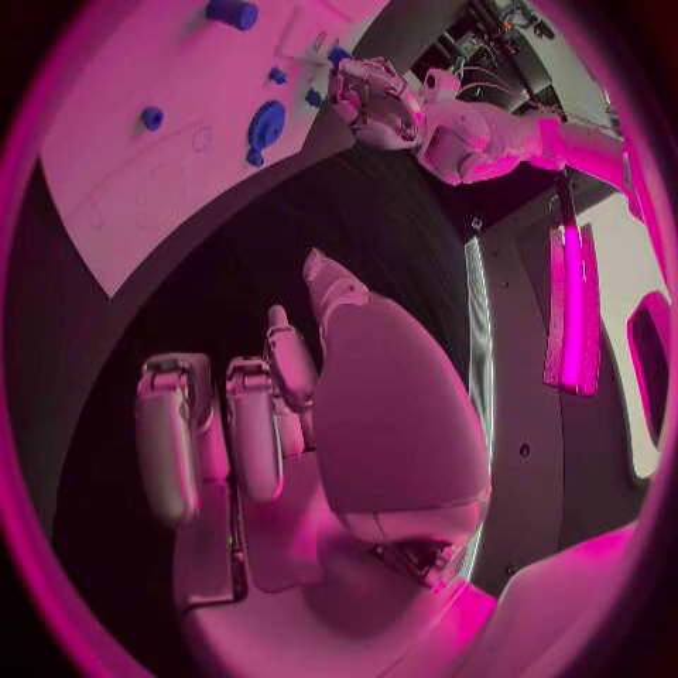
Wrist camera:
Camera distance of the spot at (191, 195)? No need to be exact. ~17 cm
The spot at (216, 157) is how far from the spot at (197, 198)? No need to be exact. ~5 cm
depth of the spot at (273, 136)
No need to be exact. ~19 cm
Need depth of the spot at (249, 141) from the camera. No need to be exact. ~19 cm
